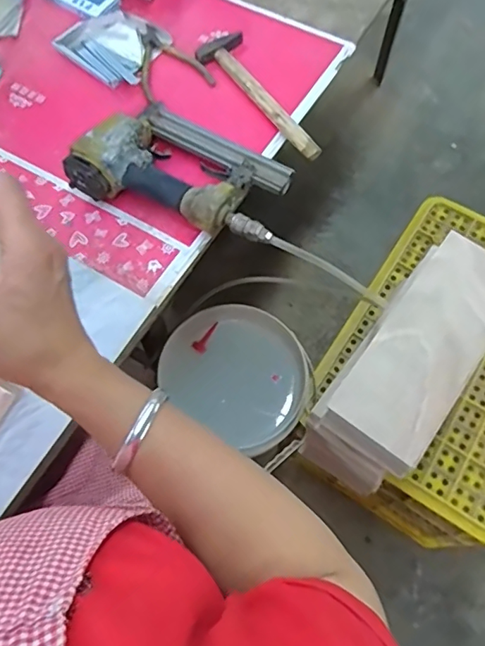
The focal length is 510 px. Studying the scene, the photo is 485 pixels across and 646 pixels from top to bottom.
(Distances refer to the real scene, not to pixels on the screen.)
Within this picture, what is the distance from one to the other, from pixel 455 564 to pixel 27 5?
4.357ft

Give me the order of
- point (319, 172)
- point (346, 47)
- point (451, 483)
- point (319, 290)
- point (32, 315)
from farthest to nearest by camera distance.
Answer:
point (319, 172) > point (319, 290) > point (451, 483) > point (346, 47) > point (32, 315)

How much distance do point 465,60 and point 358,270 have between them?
0.942 meters

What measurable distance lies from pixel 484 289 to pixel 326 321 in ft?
1.944

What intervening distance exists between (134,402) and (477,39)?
1993 mm

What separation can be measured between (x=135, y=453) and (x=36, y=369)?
0.076 m

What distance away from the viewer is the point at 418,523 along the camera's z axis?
101.8 cm

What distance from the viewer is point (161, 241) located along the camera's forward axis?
0.618 meters

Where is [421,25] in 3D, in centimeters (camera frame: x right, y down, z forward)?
(62.1, -103.6, 178.4)

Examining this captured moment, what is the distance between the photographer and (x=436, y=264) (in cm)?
74.9

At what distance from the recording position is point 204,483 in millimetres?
310

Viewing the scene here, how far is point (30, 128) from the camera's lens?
736mm

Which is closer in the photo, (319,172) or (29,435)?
(29,435)

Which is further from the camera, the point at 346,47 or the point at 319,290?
the point at 319,290

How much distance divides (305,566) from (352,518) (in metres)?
0.893

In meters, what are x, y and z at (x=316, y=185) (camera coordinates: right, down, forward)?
(0.237, -0.443, 1.650)

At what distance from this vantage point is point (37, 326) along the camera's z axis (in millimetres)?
292

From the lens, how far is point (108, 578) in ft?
0.740

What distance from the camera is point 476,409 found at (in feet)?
3.033

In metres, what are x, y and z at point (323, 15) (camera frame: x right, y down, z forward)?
(0.128, -0.487, 0.812)

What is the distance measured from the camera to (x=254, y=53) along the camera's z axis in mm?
769

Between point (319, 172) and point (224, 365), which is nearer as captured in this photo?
point (224, 365)

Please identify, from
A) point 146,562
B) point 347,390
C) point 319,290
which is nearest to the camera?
point 146,562
